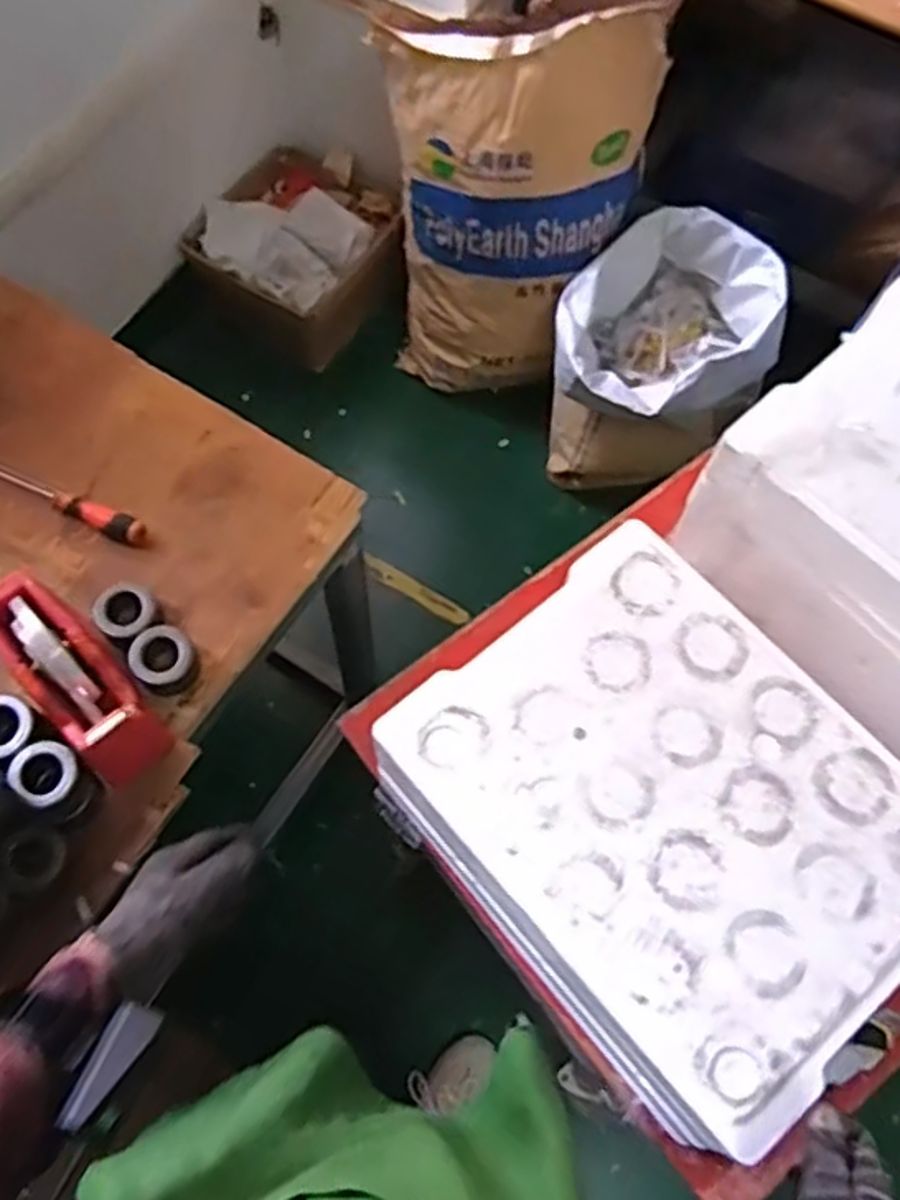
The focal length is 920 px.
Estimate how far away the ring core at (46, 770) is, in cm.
81.0
